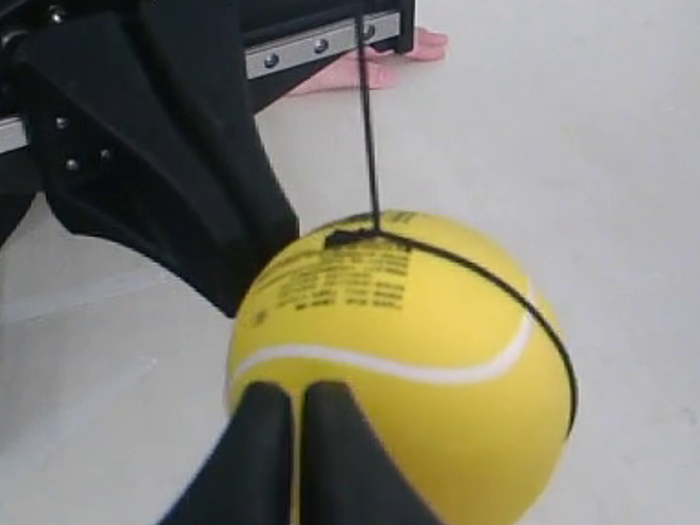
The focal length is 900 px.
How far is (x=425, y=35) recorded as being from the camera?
0.779m

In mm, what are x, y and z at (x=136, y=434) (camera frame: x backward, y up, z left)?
(-422, -79, 99)

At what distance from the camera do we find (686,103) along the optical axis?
2.147 ft

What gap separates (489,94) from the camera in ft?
2.282

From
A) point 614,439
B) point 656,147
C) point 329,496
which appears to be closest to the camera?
point 329,496

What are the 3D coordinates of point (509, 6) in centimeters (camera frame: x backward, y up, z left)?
(-84.9, 24.2, -15.0)

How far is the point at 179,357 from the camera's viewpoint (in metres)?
0.466

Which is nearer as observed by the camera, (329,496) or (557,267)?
(329,496)

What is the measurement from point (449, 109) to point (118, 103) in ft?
1.706

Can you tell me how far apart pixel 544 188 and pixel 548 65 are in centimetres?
19.4

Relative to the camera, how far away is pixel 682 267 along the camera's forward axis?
1.637 ft

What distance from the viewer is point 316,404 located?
10.8cm

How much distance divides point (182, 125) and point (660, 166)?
1.533 feet

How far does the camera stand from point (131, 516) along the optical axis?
0.383 meters

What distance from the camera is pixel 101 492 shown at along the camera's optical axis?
39.5 cm

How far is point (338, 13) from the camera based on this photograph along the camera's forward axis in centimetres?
23.9

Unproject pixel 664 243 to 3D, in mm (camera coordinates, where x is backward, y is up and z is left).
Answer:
(-518, 11, -175)

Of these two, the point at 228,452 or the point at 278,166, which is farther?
the point at 278,166

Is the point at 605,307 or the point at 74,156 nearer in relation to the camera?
the point at 74,156

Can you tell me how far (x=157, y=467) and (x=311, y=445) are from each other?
32.5 centimetres

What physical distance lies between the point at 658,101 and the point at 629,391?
1.015 ft

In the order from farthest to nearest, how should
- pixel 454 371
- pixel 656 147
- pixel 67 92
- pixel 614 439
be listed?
pixel 656 147
pixel 614 439
pixel 67 92
pixel 454 371

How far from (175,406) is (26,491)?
0.075 m
